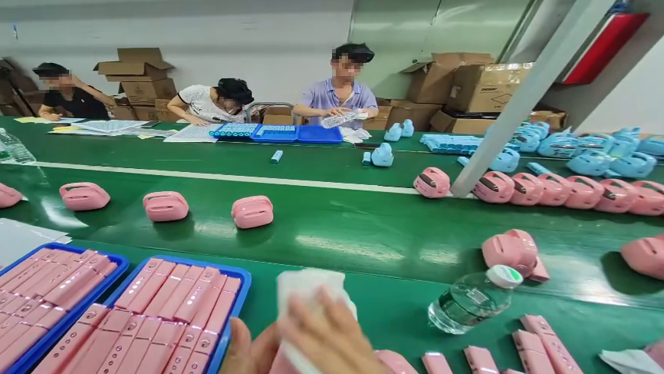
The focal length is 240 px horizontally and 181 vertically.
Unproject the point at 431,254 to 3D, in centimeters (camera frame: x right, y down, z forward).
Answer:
(24.4, 22.6, 72.5)

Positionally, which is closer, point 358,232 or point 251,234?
point 251,234

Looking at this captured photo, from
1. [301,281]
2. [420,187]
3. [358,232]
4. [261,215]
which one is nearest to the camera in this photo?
[301,281]

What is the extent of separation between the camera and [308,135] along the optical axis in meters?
1.37

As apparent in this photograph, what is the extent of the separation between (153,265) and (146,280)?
4.1 centimetres

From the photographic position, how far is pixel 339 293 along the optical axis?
24.7 centimetres

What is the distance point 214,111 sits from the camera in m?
1.44

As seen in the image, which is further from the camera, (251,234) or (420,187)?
(420,187)

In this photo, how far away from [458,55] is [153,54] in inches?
136.88

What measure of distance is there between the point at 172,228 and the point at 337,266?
1.599 feet

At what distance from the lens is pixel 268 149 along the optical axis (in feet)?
3.77

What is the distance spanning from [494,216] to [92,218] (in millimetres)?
1333

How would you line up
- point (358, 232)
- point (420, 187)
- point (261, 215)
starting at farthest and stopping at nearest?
1. point (420, 187)
2. point (358, 232)
3. point (261, 215)

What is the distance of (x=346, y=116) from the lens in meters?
1.24

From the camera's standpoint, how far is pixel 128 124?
1257 millimetres

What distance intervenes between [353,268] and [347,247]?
0.07 metres

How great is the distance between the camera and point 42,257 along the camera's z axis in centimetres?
46.1

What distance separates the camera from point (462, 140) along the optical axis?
1.38 m

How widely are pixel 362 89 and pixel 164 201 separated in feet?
4.77

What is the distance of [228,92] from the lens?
131.8cm

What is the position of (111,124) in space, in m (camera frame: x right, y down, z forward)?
(-1.408, -0.526, 1.236)

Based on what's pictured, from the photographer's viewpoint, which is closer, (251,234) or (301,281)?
(301,281)

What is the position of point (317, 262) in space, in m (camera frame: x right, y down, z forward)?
(-0.043, 0.244, 0.630)
